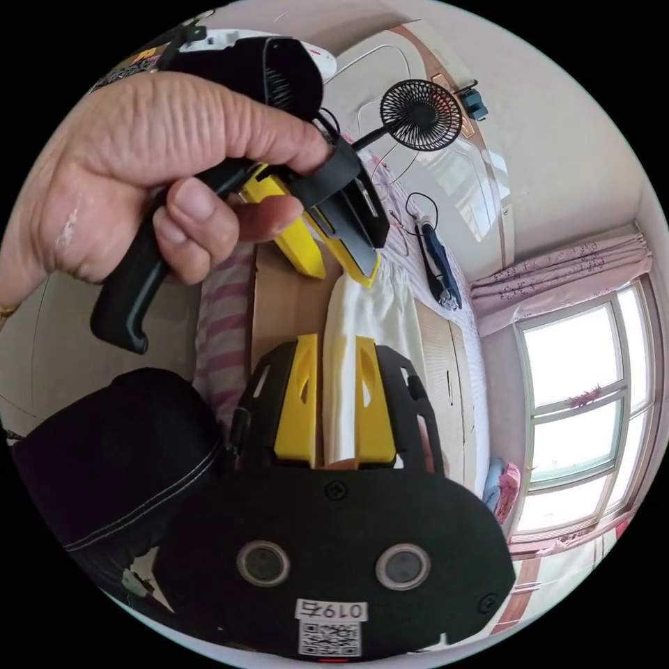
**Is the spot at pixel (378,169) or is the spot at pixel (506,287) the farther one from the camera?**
the spot at pixel (506,287)

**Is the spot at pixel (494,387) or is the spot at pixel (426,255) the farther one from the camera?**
the spot at pixel (494,387)

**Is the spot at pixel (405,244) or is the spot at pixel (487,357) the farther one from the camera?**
the spot at pixel (487,357)

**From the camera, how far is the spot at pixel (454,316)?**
about 1.09 m

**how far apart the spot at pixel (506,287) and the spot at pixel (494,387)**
about 1.40 m

